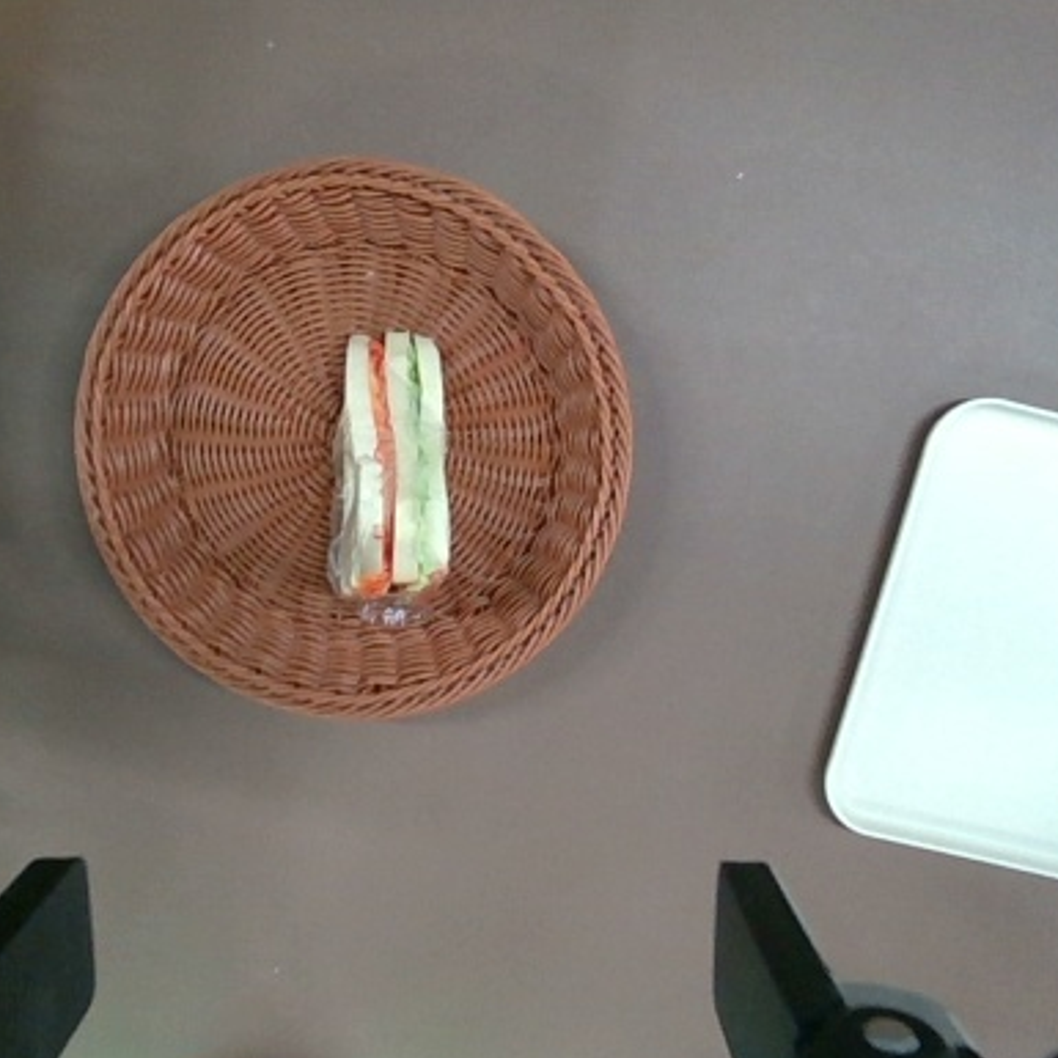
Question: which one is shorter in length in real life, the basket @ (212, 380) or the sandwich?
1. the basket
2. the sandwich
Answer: 2.

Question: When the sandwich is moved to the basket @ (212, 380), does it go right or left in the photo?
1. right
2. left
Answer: 2.

